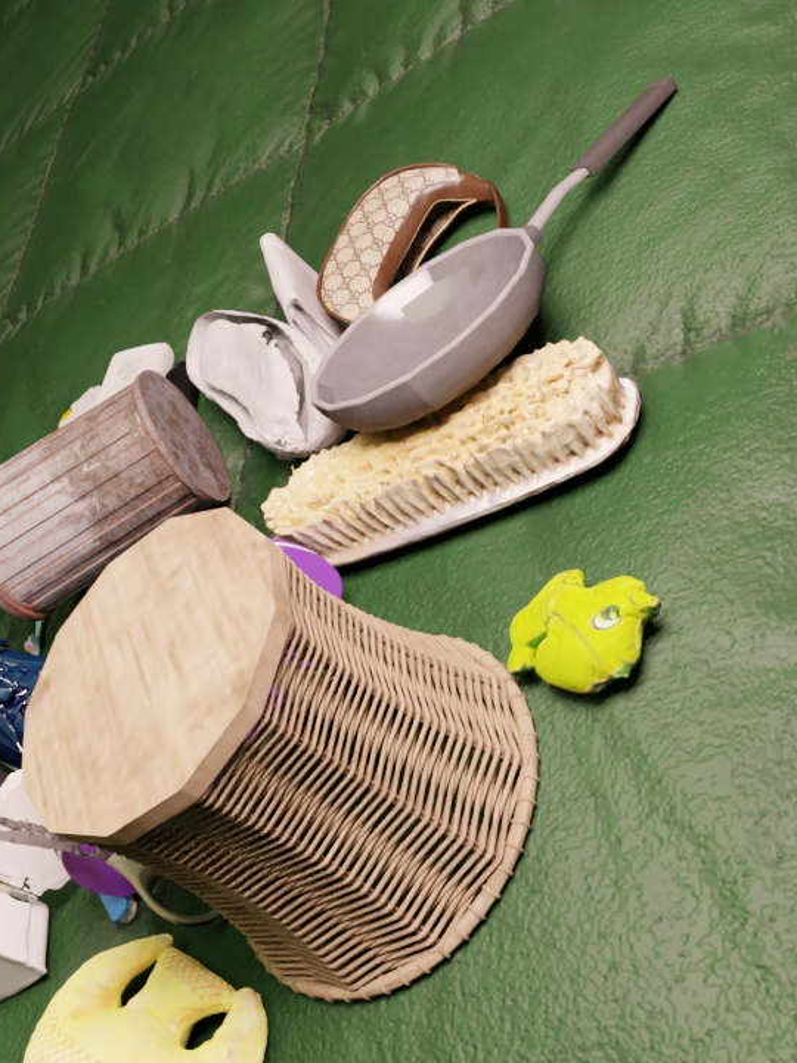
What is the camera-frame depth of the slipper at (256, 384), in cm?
106.3
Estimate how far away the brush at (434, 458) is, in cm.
88.4
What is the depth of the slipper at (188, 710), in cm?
92.5
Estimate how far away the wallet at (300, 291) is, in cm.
109.6
